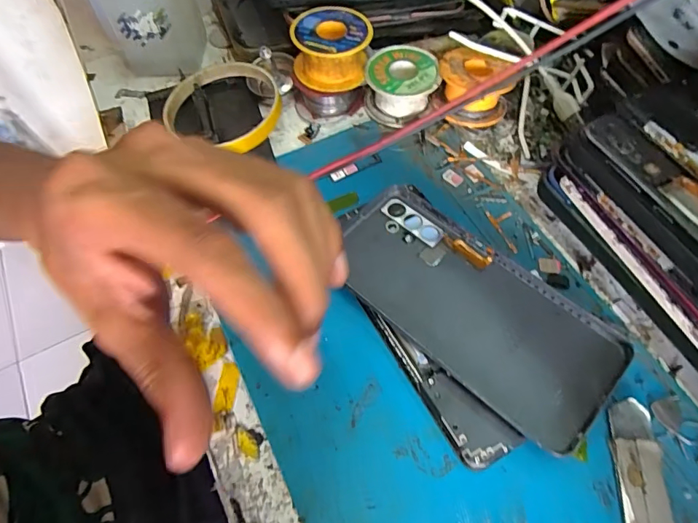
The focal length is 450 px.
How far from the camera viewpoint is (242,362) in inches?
9.78

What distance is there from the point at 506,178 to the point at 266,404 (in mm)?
211

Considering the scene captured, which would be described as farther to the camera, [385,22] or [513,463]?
[385,22]

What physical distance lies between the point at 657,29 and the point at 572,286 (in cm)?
16.9

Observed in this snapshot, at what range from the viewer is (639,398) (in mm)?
231

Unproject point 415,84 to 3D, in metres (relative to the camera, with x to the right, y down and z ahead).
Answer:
(0.046, -0.123, 0.312)

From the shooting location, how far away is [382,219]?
0.280 meters

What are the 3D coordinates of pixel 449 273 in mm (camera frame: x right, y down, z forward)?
(58, 7, 259)

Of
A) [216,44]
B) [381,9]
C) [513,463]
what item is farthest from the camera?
[216,44]

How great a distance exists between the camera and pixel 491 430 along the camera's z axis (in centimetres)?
22.0

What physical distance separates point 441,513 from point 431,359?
0.071 meters

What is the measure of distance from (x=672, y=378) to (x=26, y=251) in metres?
1.695

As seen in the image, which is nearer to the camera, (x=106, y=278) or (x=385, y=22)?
(x=106, y=278)

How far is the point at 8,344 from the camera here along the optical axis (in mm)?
1462

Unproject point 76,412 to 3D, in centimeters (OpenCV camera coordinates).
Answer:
(-27.8, 15.5, 46.1)

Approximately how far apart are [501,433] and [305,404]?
99mm

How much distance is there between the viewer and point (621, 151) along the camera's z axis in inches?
8.85

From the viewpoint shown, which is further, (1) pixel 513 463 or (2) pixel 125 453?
(2) pixel 125 453

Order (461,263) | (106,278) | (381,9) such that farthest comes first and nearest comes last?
1. (381,9)
2. (461,263)
3. (106,278)

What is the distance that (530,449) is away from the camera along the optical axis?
8.68 inches

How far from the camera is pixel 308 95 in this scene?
1.066 ft

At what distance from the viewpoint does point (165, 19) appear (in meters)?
0.321
